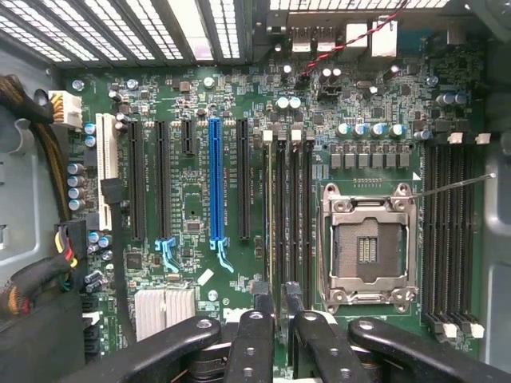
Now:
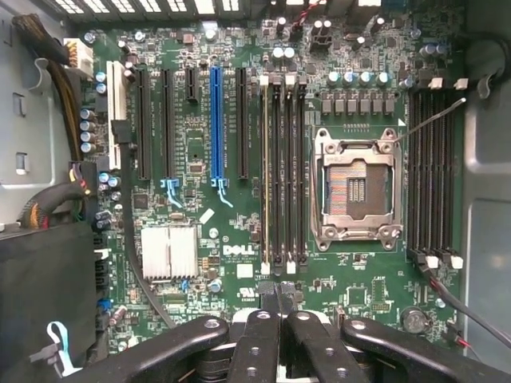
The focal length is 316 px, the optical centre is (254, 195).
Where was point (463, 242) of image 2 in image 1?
[483, 307]
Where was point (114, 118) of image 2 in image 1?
[104, 175]
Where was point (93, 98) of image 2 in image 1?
[81, 151]
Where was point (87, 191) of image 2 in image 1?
[73, 263]
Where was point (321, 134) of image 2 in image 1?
[329, 189]
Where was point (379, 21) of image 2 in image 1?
[393, 69]
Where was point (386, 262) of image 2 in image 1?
[399, 326]
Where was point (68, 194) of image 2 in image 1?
[51, 272]
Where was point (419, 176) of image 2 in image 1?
[435, 235]
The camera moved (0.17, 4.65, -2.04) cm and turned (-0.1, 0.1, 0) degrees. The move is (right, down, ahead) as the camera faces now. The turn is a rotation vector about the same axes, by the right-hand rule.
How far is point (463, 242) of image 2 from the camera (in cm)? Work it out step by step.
Match in image 1: (483, 307)
Lens distortion: small
Without the rotation = (483, 307) rotated by (0.1, -0.1, 0) degrees = (482, 306)
Disparity in y = 306 - 242 = 64 px
Pixels from centre = 306 - 195 = 111 px
Depth = (focal length × move down - pixels from centre × move ahead) / disparity = (316 × 4.65 - 111 × (-2.04)) / 64 = (1469.4 - (-226.44)) / 64 = 1695.84 / 64 = 26.5 cm
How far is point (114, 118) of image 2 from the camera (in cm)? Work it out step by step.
Match in image 1: (104, 175)
Lens distortion: small
Without the rotation = (104, 175) rotated by (0.1, -0.1, 0) degrees = (103, 174)
Disparity in y = 174 - 118 = 56 px
Pixels from centre = 174 - 195 = -21 px
Depth = (focal length × move down - pixels from centre × move ahead) / disparity = (316 × 4.65 - (-21) × (-2.04)) / 56 = (1469.4 - 42.84) / 56 = 1426.56 / 56 = 25.5 cm
